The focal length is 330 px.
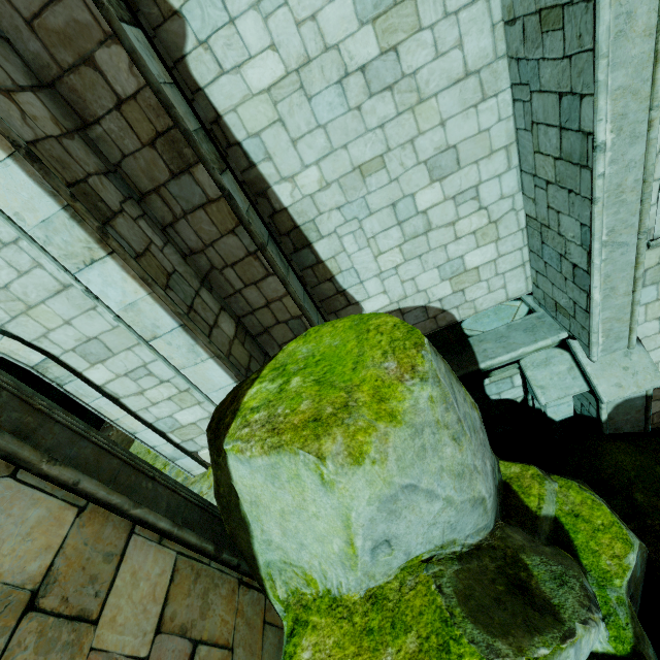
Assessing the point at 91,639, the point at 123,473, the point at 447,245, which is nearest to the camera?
the point at 91,639

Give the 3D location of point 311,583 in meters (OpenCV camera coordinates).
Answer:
(-0.13, 1.81, 2.36)

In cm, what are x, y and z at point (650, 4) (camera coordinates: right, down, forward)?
(249, -253, 257)

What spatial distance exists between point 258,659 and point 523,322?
5766 mm

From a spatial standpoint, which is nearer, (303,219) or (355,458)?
(355,458)

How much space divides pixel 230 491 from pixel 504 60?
5505 mm

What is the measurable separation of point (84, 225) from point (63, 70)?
1.56 meters

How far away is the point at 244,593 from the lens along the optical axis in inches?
114

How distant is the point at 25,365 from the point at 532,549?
20.3 feet

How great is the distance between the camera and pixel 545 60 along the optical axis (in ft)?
10.8

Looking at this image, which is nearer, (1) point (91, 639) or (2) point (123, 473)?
(1) point (91, 639)

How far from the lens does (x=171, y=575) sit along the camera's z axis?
235 centimetres

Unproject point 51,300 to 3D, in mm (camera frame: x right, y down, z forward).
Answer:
(-3332, -351, 3941)

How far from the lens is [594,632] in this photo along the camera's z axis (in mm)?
2379

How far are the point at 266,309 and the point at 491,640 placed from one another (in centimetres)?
421

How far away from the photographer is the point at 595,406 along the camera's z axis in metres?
5.38

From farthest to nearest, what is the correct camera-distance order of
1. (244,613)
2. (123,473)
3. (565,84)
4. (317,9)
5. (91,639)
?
(317,9)
(565,84)
(244,613)
(123,473)
(91,639)

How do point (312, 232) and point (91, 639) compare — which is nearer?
point (91, 639)

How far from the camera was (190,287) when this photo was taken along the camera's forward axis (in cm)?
419

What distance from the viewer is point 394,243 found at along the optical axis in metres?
5.27

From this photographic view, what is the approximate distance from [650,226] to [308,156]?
15.0ft

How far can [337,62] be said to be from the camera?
12.7 feet

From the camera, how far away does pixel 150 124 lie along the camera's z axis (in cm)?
352
